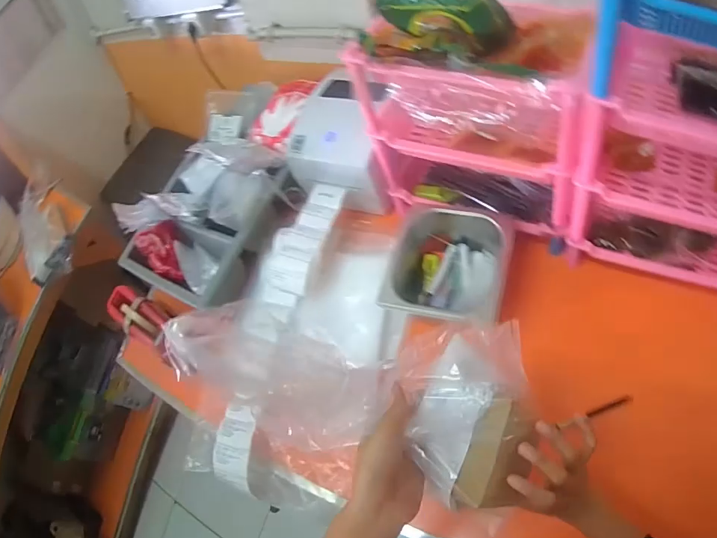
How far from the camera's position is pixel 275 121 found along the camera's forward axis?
0.859 meters

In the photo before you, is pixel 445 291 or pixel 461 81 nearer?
pixel 461 81

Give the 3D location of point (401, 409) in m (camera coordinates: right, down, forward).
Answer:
(0.031, 0.117, 0.372)

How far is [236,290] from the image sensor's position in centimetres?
83.5

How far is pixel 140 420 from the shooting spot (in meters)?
1.530

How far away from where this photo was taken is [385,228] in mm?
827

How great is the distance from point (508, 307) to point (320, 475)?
0.368 m

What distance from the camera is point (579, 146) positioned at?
462mm

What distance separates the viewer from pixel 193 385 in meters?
0.734

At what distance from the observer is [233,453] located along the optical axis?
2.024ft

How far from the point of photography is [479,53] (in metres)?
0.510

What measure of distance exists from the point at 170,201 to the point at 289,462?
1.618ft

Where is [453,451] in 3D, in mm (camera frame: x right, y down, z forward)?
(74, 159, 372)

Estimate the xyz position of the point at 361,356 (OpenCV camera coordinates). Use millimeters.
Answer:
(1, 126, 667)

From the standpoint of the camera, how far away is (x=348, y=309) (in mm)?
715

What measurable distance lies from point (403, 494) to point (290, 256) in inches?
18.84

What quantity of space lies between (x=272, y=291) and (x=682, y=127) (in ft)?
2.107

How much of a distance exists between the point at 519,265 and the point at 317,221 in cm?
33.4

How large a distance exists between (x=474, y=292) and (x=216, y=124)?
632 mm
